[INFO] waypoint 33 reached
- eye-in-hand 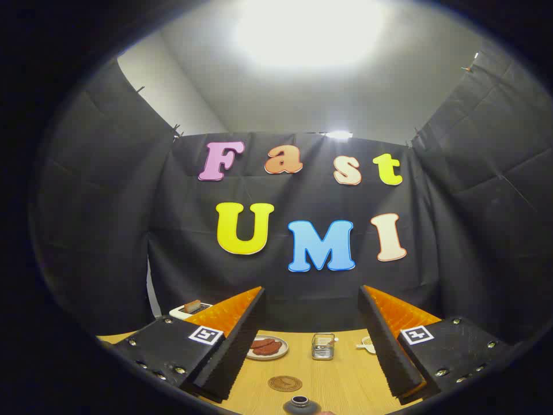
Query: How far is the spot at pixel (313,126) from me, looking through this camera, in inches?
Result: 105.7 in
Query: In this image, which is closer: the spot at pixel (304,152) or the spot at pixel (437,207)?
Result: The spot at pixel (437,207)
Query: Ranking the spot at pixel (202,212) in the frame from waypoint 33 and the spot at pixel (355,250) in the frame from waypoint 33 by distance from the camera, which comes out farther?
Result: The spot at pixel (202,212) in the frame from waypoint 33
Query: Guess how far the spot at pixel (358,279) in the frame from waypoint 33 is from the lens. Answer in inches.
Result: 29.8 in
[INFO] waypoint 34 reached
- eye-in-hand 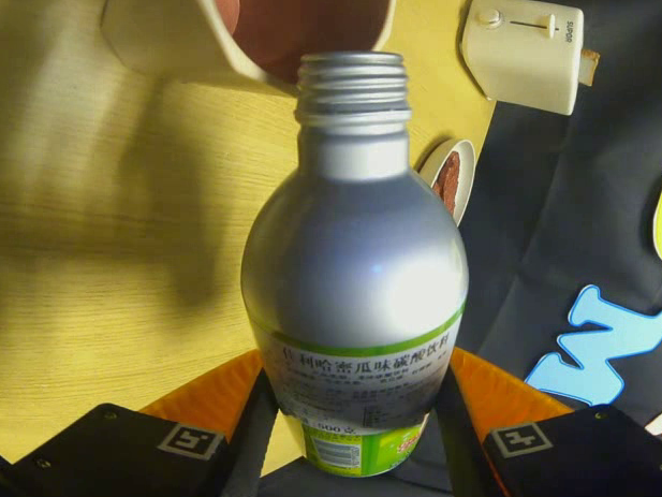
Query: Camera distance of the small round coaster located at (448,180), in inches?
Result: 19.3 in
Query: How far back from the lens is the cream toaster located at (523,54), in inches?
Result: 13.6 in
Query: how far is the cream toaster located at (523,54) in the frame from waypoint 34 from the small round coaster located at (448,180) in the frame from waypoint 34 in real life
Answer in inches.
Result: 9.5 in
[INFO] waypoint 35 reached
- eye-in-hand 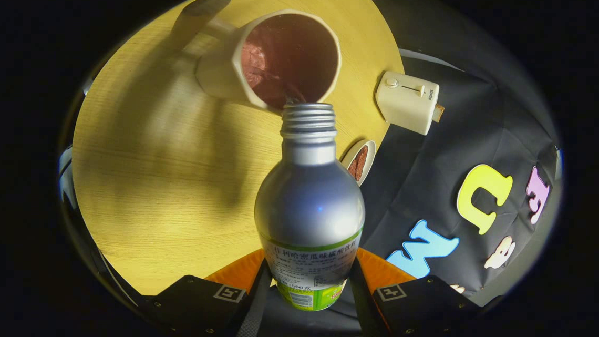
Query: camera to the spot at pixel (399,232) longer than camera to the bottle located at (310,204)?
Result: Yes
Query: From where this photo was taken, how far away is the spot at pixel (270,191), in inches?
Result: 3.3 in
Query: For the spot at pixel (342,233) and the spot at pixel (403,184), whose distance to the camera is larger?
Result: The spot at pixel (403,184)
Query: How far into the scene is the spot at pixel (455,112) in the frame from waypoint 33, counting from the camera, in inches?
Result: 20.7 in
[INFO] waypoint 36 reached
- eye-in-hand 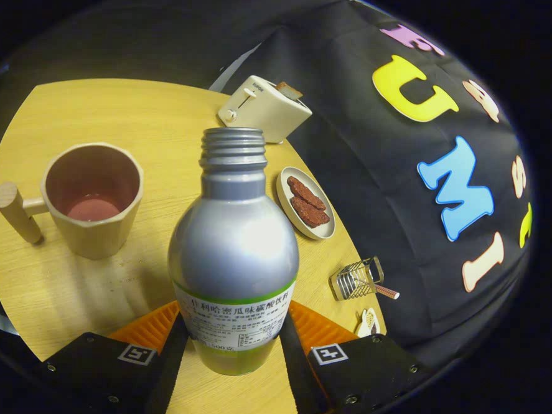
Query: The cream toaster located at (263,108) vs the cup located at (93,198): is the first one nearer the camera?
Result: No
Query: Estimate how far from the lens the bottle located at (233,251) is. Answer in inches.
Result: 2.8 in
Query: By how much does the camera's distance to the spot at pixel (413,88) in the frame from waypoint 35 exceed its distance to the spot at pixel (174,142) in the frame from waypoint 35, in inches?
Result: 6.4 in
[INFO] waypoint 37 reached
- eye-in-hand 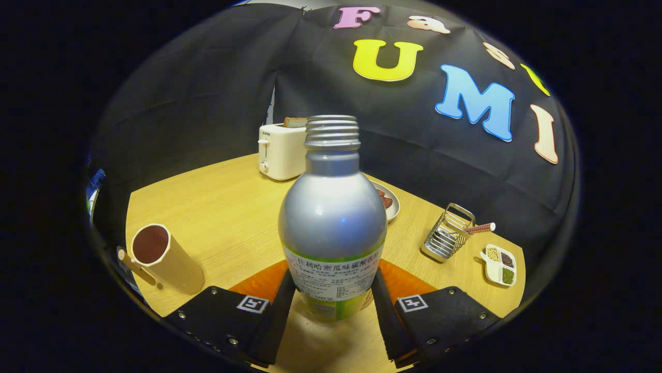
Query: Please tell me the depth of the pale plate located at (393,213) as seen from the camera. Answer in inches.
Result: 15.0 in
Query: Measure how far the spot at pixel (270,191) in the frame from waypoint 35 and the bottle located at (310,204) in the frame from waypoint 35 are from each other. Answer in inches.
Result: 0.9 in
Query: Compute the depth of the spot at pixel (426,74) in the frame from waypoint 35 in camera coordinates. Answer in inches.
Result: 21.7 in
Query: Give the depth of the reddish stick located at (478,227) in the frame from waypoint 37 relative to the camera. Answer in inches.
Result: 7.5 in
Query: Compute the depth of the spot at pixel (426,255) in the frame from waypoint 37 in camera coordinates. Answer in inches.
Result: 11.3 in
